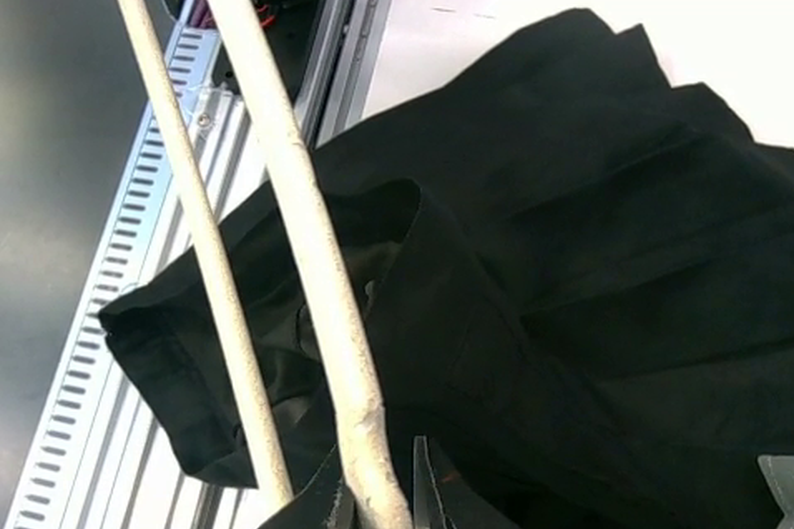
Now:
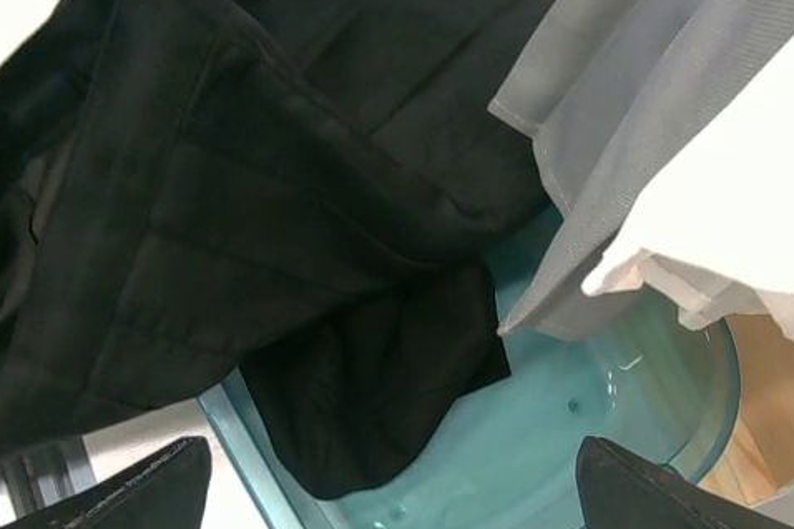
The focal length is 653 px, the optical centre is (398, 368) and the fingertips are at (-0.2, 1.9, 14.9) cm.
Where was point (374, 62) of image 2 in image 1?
[691, 310]
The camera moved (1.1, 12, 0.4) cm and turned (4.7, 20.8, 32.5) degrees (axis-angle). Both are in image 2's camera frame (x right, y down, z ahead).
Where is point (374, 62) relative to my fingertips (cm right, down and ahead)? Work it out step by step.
Same point in image 1: (691, 310)
Lens distortion: small
Corrected for the turn = (691, 310) rotated by (-4.7, -20.8, -32.5) degrees = (392, 291)
Shift in y = 291 − 62 = 229 px
Pixels from centre = 291 − 368 = -77 px
Depth = (focal length × move down − pixels from centre × move ahead) / shift = (653 × 12 − (-77) × 0.4) / 229 = (7836 − (-30.8)) / 229 = 7866.8 / 229 = 34.4 cm
Right of the camera = (x − centre x) × depth / focal length = (374 − 398) × 34.4 / 653 = -1.3 cm
Down from the camera = (y − centre y) × depth / focal length = (62 − 368) × 34.4 / 653 = -16.1 cm
Offset = (right, down, depth) − fingertips = (-1.3, -16.1, 34.4) − (-0.2, 1.9, 14.9) = (-1.1, -18.0, 19.5) cm
Between the fingers? no
